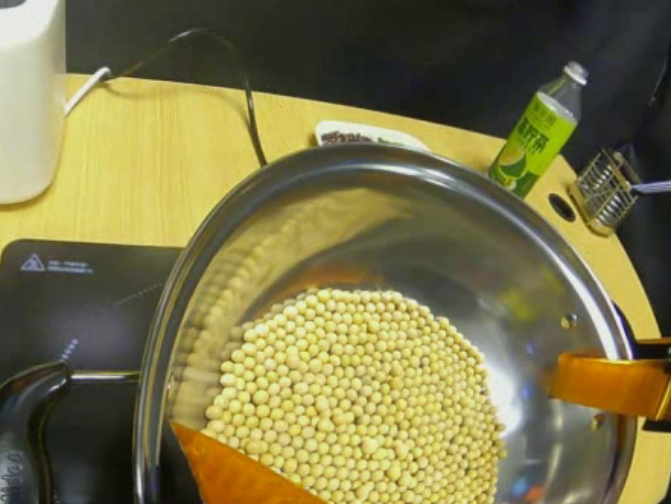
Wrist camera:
1. What is the depth value of the point at (429, 159) (inches)? Format: JSON
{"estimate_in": 9.2}
2. Compare the depth of the point at (256, 392) and the point at (487, 407); which is closer to the camera? Format: JSON
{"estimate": "point at (256, 392)"}
3. Where along the depth axis is the point at (282, 162), counting from the camera (inches)? Format: JSON
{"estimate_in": 7.3}
4. Estimate the camera's range to the point at (341, 54). [inches] Format: JSON
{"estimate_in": 24.0}
5. Which is the more faraway one, the point at (198, 194) or the point at (324, 419)? Format: JSON
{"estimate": "point at (198, 194)"}
6. What is the Euclidean distance between the point at (487, 407) and the point at (341, 54) (inches)? Format: JSON
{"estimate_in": 20.6}
7. What is the distance between the point at (198, 194) and the point at (429, 159), measured point to point (inches)? Format: JSON
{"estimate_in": 8.7}
8. I need the actual distance from the point at (324, 419) to the point at (256, 392), not the on-screen one. [inches] Format: JSON
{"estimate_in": 1.4}
